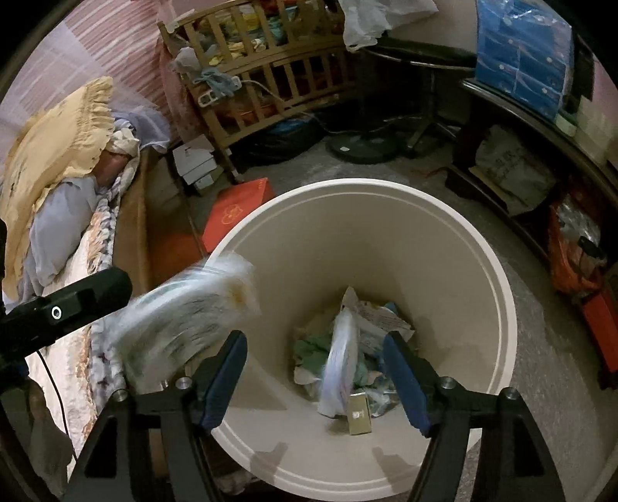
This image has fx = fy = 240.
**Question:** What is the depth value of the round cream plastic waste bin at (498, 270), in cm?
**Answer:** around 14.3 cm

**Question:** Tell me the distance from the camera to the small tan card box at (360, 417). Measure in cm.
**Answer:** around 23.7 cm

**Question:** From this vantage point, how far off is the gold emblem at (236, 212), in cm?
**Answer:** around 74.6 cm

